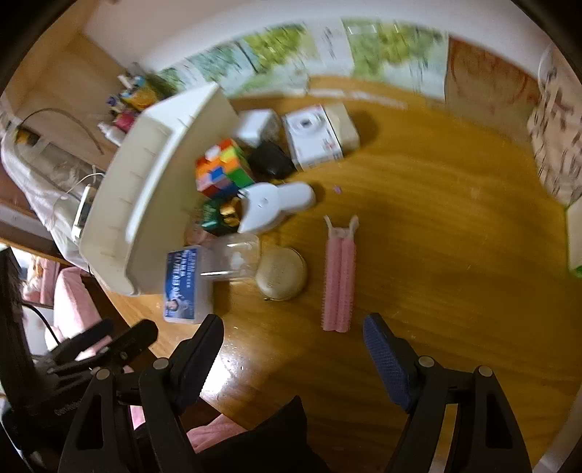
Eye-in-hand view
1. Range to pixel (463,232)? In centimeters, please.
17.7
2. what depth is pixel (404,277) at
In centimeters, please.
18.9
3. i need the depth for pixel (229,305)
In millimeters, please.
238
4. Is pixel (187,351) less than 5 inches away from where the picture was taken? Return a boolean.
true
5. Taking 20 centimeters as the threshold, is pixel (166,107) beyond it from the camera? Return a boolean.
true
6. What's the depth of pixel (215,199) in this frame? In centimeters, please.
23.3
